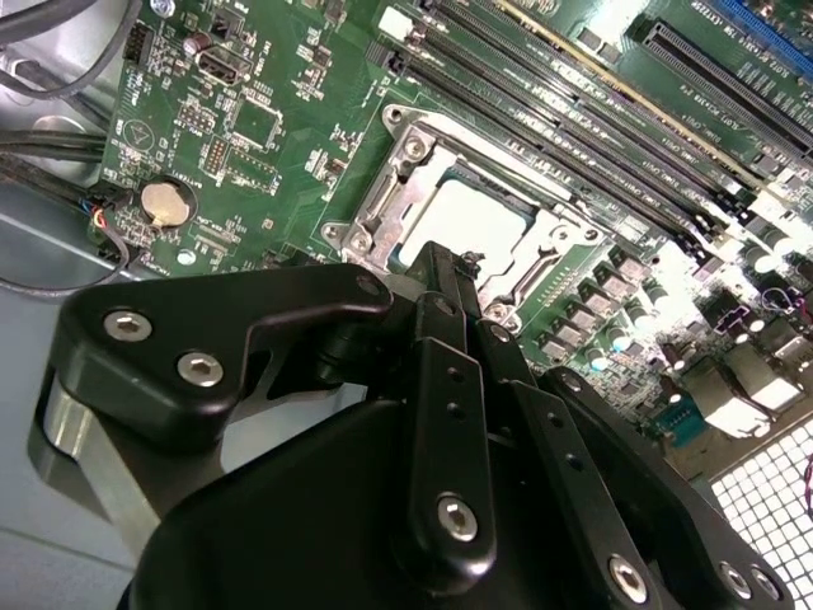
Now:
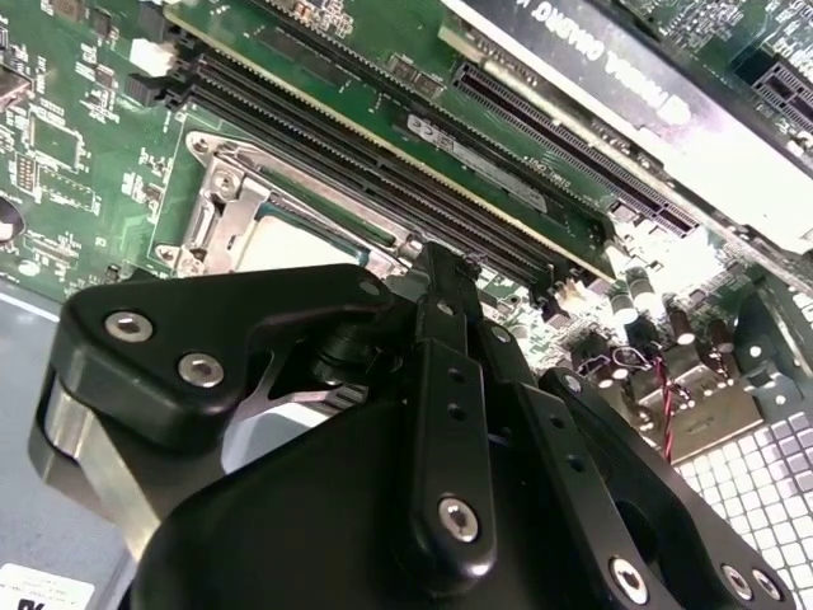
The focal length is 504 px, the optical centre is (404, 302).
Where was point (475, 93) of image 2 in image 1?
[662, 50]
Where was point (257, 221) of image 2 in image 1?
[438, 187]
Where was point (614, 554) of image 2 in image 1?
on the gripper
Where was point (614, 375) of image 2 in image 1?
[751, 328]
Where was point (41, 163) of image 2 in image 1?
[234, 144]
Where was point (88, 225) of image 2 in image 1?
[260, 207]
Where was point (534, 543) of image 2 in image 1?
on the gripper
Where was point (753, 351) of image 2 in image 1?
out of view
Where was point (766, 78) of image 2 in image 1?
out of view
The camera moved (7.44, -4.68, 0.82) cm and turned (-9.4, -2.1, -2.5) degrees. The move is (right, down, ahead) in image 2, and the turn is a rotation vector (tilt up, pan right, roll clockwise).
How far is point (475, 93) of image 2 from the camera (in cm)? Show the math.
In image 1: (662, 50)
Lens distortion: small
With the camera's turn undone = (662, 50) rotated by (9.4, 2.1, 2.5) degrees = (729, -57)
Disparity in x = 729 - 475 = 254 px
Pixels from centre = 729 - 404 = 325 px
Depth = (focal length * move right - pixels from centre * move ahead) / disparity = (504 * 7.44 - 325 * 0.82) / 254 = (3749.76 - 266.5) / 254 = 3483.26 / 254 = 13.7 cm
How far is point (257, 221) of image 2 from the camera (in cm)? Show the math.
In image 1: (438, 187)
Lens distortion: small
With the camera's turn undone = (438, 187) rotated by (9.4, 2.1, 2.5) degrees = (466, 97)
Disparity in x = 466 - 257 = 209 px
Pixels from centre = 466 - 404 = 62 px
Depth = (focal length * move right - pixels from centre * move ahead) / disparity = (504 * 7.44 - 62 * 0.82) / 209 = (3749.76 - 50.84) / 209 = 3698.92 / 209 = 17.7 cm
